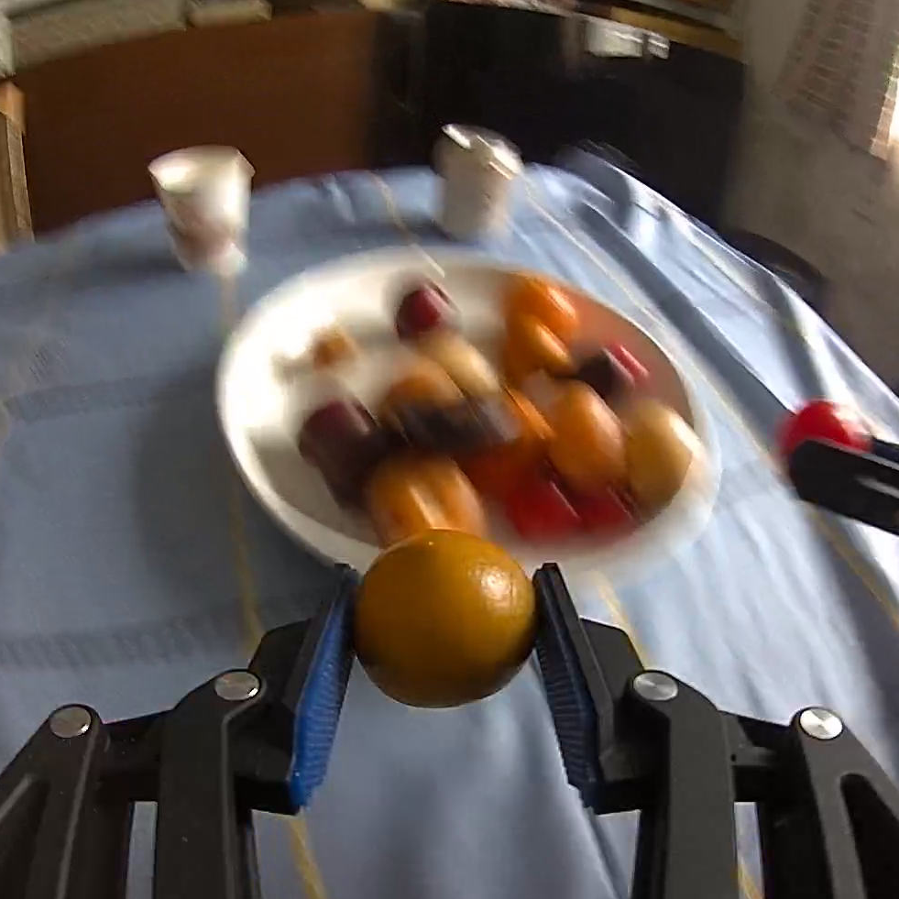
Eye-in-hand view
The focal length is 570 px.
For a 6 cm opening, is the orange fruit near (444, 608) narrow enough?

yes

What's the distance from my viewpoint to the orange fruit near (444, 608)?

about 10 cm

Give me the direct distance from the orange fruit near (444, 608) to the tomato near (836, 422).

about 13 cm

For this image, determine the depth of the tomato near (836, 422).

about 14 cm

